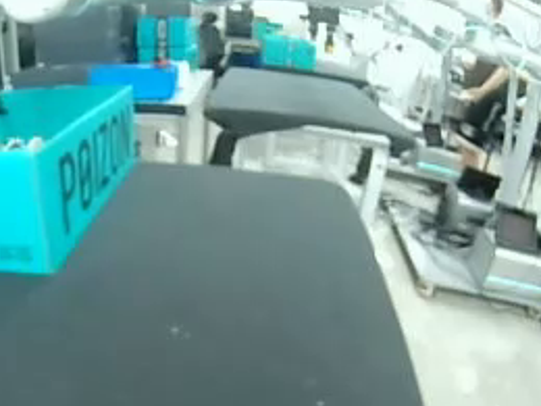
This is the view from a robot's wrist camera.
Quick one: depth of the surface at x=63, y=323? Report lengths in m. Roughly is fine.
0.40 m
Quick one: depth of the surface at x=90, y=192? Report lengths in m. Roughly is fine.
0.58 m
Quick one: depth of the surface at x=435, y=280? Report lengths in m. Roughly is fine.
1.90 m
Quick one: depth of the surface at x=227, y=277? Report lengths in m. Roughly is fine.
0.51 m
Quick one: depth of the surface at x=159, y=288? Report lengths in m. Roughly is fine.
0.48 m
